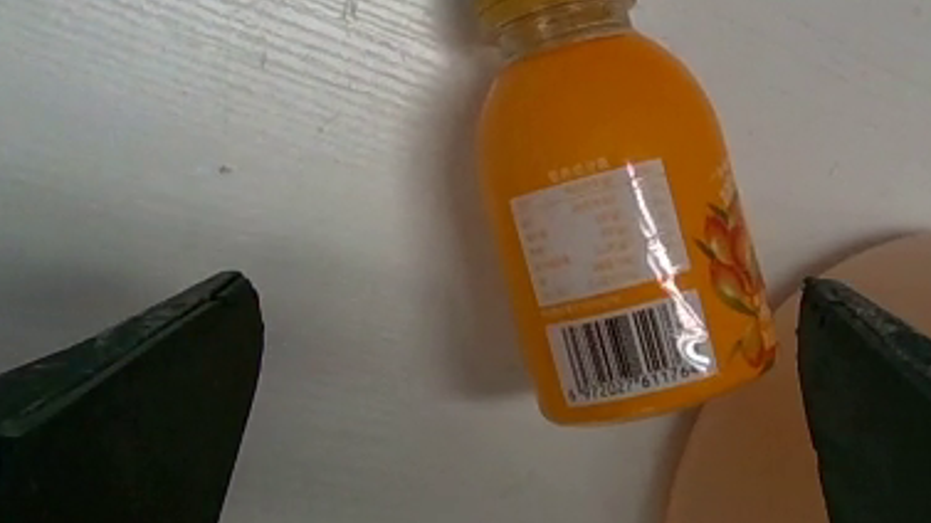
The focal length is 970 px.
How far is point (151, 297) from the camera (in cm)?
23.7
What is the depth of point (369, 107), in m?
0.255
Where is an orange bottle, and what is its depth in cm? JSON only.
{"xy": [635, 280], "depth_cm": 21.7}
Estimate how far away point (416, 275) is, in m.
0.265
